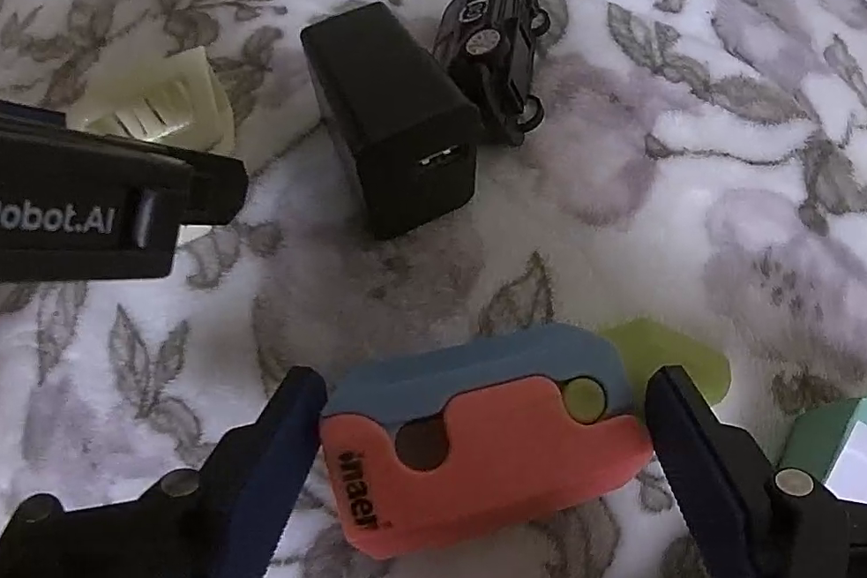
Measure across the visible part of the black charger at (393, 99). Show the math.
Actual size ≈ 6.1 cm
Edge pixels: (355, 8), (442, 214)
Size in pixels = √((442 - 355)² + (214 - 8)²) = 224 px
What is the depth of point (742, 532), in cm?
6.4
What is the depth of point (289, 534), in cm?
11.1
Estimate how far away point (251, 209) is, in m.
0.148
